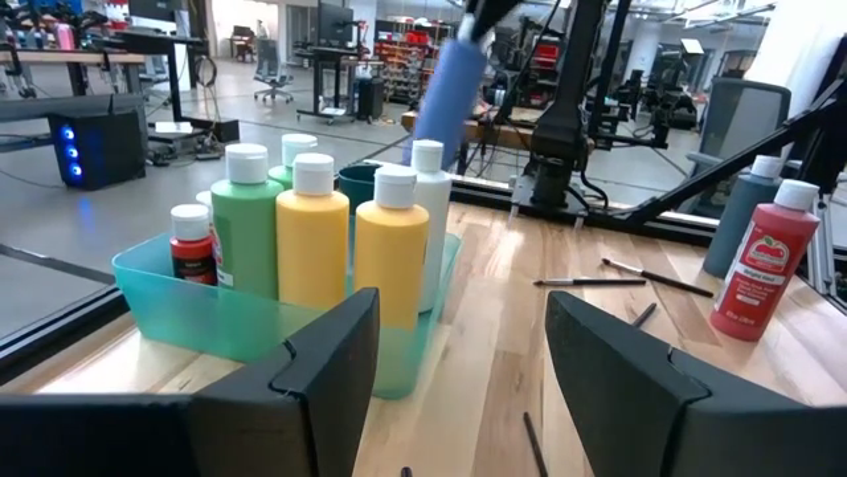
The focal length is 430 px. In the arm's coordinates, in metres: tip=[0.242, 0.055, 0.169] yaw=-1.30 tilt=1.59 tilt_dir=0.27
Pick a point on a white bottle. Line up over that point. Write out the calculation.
White bottle: at (433, 186)
Where the gripper would land: below the image
Error right in the image ≈ -0.002 m
Error up in the image ≈ 0.273 m
Image right, in the arm's axes = (cos(yaw), sin(yaw)) = (cos(-1.30), sin(-1.30)) = (0.267, -0.964)
Image up, in the arm's axes = (-sin(yaw), cos(yaw)) = (0.964, 0.267)
Move = error right × image right + error up × image up = -0.002 × (0.267, -0.964) + 0.273 × (0.964, 0.267) = (0.263, 0.075) m
Goal = tip + move = (0.242, 0.055) + (0.263, 0.075) = (0.505, 0.130) m
Distance to move = √(0.263² + 0.075²) = 0.273 m
Lined up before the move (within 0.02 m)? 0.273 ≥ 0.02, so no
